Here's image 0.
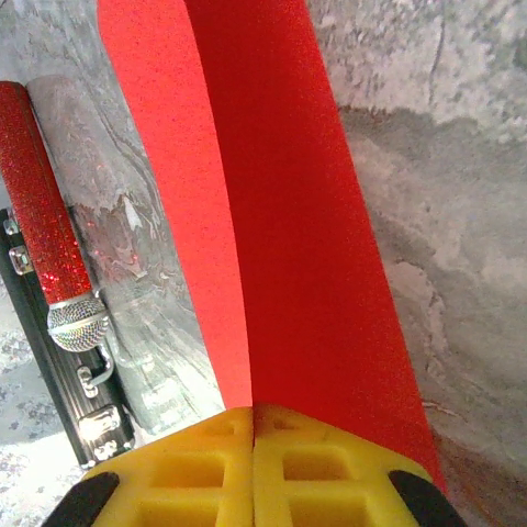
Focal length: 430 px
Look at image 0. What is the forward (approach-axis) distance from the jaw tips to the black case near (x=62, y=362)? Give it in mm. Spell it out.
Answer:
Two hundred ninety-two millimetres
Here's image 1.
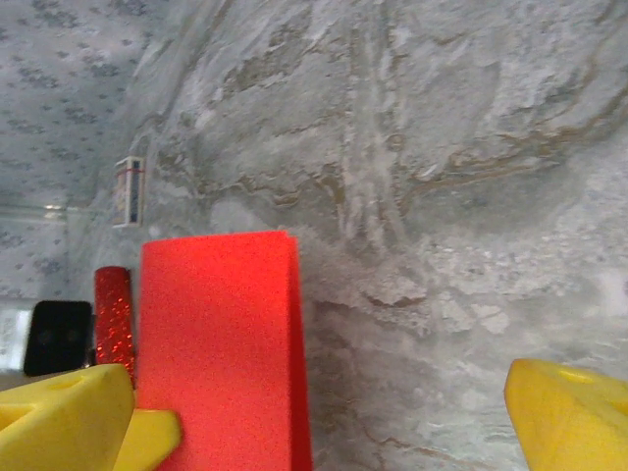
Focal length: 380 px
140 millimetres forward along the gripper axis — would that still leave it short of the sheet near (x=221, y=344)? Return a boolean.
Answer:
False
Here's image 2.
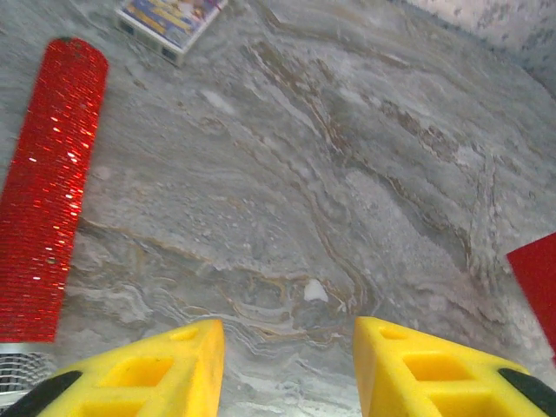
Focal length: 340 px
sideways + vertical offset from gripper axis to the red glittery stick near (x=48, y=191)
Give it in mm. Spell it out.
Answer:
Left: one hundred thirty-one millimetres, up: zero millimetres
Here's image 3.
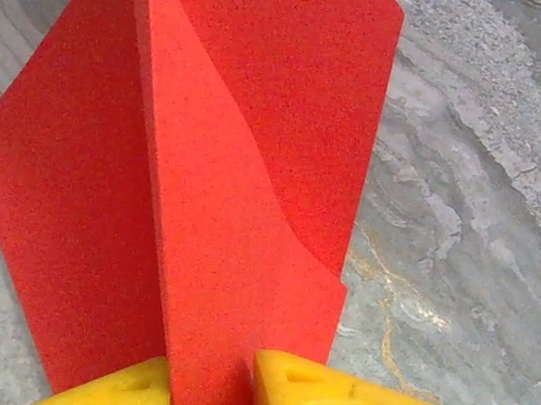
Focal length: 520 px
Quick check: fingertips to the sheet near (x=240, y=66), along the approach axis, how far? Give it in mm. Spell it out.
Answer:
Seventy-eight millimetres
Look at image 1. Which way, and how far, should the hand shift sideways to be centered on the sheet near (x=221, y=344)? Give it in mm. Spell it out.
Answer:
Left: forty-six millimetres
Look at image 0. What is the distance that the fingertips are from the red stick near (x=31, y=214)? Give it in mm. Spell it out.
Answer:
Three hundred twenty-two millimetres
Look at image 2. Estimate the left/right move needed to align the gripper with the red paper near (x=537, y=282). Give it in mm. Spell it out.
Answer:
Right: two hundred thirty-seven millimetres
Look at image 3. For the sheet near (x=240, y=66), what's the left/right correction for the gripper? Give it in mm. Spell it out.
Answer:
Right: six millimetres
